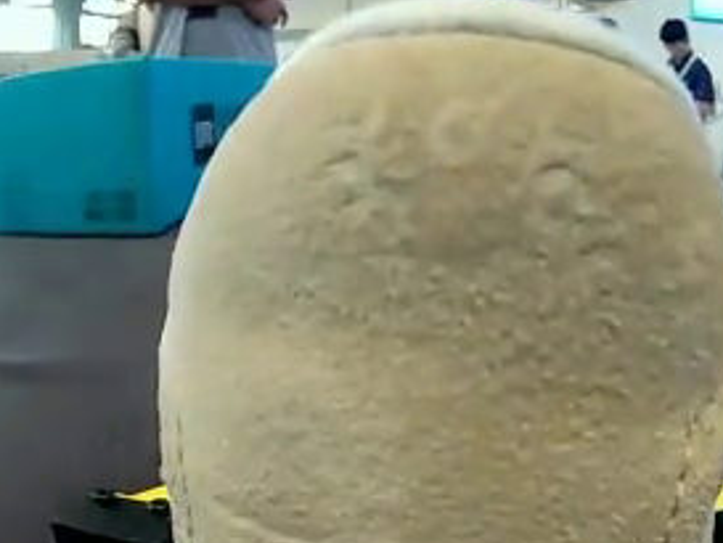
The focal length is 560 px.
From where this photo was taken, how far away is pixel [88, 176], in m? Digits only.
0.416
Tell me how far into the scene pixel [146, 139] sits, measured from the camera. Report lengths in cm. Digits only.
40.4
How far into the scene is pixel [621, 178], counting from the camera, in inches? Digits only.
1.9
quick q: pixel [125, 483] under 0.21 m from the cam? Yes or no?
yes
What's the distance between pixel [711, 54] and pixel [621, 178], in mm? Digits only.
3891
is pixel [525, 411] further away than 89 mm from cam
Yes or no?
no
